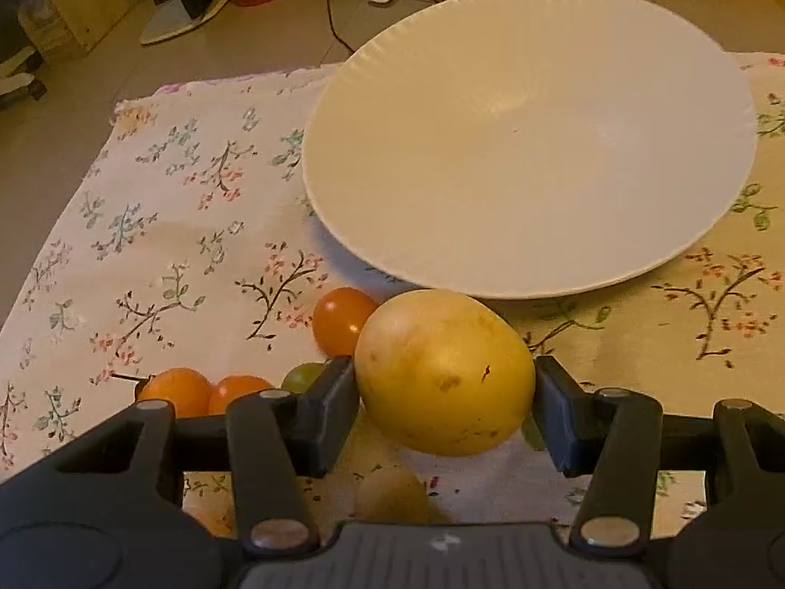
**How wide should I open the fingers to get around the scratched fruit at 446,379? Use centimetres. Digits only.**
4.4

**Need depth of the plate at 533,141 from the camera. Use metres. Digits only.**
0.280

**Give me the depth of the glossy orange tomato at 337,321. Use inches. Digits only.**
8.7

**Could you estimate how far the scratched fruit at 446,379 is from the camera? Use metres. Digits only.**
0.121

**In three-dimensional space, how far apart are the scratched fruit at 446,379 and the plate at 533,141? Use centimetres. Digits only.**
18.4

